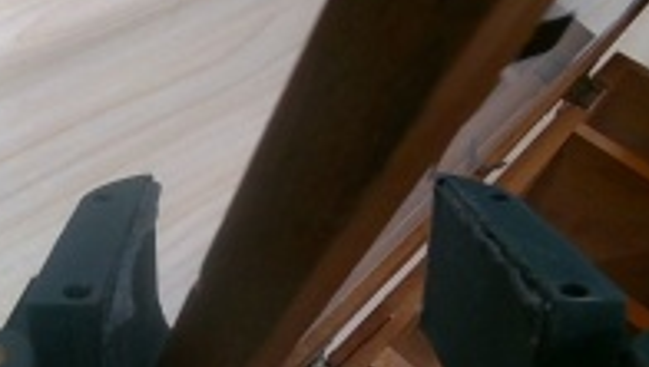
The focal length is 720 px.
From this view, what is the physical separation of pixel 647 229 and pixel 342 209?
8.54 inches

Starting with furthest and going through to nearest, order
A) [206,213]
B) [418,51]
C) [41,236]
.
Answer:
[206,213] > [41,236] > [418,51]

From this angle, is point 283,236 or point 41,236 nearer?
point 283,236

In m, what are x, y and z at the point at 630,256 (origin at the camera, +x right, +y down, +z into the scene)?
(0.100, 0.024, 0.252)

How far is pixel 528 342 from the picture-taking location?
73 millimetres

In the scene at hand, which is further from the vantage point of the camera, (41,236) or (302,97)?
(41,236)

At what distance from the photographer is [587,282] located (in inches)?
2.94

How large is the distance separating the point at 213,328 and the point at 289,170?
0.075 feet

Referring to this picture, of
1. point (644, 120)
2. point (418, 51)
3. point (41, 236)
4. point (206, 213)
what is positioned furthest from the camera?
point (644, 120)

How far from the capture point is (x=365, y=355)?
0.512ft

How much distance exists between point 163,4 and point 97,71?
61 mm

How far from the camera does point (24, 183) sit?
22.1cm

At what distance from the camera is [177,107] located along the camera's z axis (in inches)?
10.61

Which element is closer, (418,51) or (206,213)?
(418,51)

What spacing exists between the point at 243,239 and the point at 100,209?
3.3 cm

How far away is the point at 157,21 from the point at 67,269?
24.5cm

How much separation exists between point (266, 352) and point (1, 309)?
5.68 inches

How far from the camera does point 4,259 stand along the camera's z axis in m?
0.20

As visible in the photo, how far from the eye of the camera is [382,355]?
0.16 meters

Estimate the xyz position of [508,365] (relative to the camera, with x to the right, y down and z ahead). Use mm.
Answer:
(19, 19, 77)

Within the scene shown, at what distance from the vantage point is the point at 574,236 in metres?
0.26

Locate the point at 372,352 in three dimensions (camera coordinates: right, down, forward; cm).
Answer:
(1.0, 3.6, 15.7)

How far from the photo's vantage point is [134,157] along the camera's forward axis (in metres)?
0.24
